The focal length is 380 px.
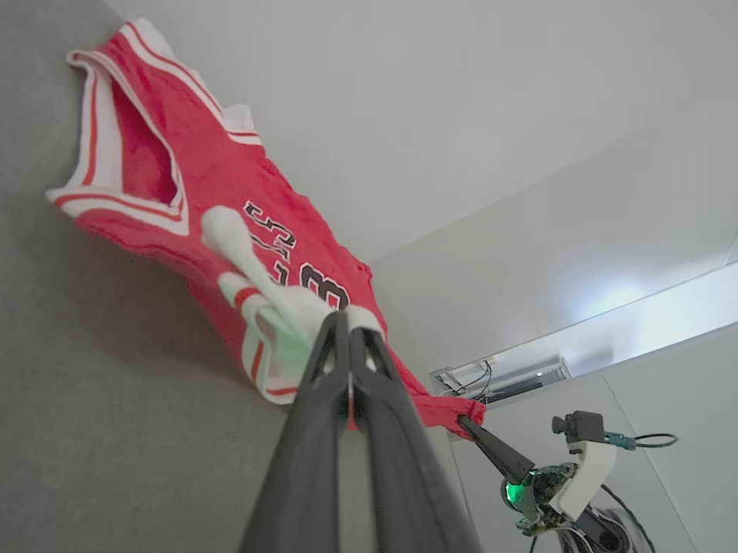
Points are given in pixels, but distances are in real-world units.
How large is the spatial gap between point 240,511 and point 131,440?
2.97 inches

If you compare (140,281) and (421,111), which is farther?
(421,111)

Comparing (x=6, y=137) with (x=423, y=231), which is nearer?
(x=6, y=137)

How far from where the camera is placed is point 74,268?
16.4 centimetres

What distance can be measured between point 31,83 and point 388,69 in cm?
47.6

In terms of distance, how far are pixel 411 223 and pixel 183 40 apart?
537mm

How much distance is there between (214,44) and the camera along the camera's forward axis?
485 millimetres

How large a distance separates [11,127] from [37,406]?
0.128 metres

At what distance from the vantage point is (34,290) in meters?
0.147

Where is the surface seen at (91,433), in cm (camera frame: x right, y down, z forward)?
(-11.4, 6.5, 15.0)

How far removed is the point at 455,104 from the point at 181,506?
0.627 metres

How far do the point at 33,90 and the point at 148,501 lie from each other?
0.690ft

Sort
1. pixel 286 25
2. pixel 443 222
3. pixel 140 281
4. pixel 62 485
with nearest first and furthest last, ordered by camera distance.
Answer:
pixel 62 485, pixel 140 281, pixel 286 25, pixel 443 222

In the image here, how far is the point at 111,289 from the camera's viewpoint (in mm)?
177

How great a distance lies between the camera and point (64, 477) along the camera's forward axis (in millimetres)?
138

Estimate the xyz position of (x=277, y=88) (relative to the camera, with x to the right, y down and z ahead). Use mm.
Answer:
(-137, -284, 554)

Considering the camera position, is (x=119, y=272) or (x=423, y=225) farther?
(x=423, y=225)

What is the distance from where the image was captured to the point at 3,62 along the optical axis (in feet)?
0.555

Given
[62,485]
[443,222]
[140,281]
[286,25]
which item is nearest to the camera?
[62,485]

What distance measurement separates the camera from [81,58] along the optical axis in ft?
0.684

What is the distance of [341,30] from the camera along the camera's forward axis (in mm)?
502

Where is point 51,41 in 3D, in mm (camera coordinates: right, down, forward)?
(-186, -137, 201)

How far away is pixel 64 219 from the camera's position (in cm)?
16.8
